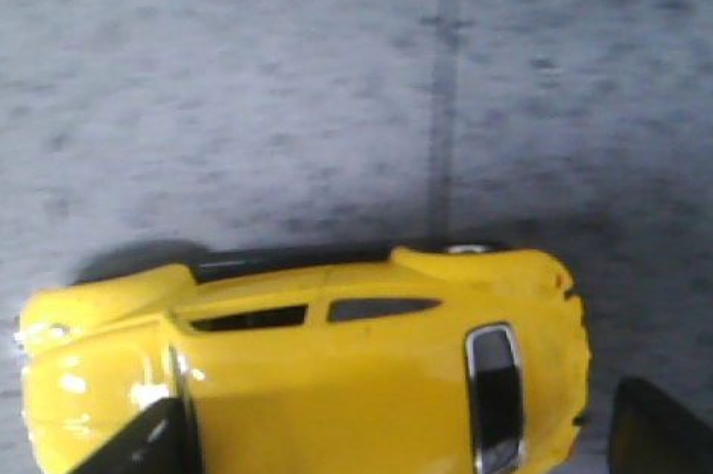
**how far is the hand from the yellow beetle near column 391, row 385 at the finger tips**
0.5 in

